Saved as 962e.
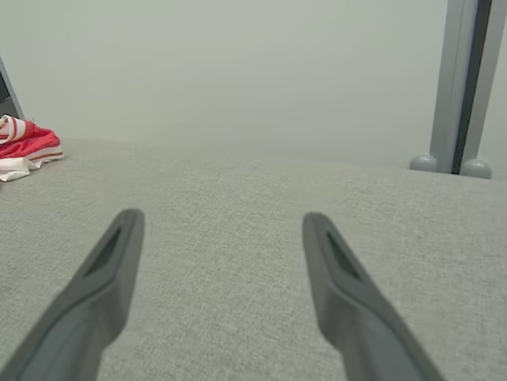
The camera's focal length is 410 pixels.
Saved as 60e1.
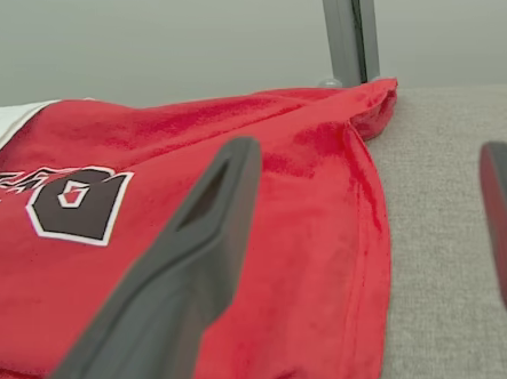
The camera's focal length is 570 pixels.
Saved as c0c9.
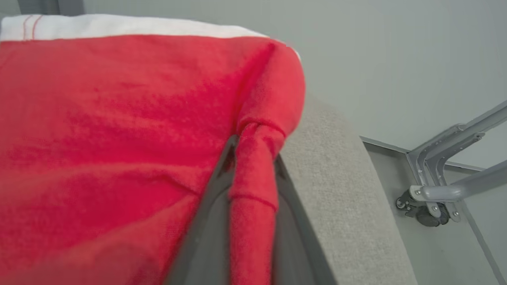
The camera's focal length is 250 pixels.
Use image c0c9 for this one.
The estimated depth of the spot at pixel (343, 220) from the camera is 0.187 m.
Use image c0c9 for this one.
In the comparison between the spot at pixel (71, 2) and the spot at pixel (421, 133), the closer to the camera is the spot at pixel (71, 2).
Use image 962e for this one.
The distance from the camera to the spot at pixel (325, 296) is 0.085 m.
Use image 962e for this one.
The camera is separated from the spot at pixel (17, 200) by 0.369 m.
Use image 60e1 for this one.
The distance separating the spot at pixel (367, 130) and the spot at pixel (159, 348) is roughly 0.283 m.
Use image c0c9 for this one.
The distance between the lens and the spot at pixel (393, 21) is 0.436 m.
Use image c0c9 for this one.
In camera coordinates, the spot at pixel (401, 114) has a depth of 0.673 m.
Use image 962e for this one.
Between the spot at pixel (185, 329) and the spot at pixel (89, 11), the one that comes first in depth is the spot at pixel (185, 329).
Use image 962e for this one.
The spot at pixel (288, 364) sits 0.189 m from the camera.
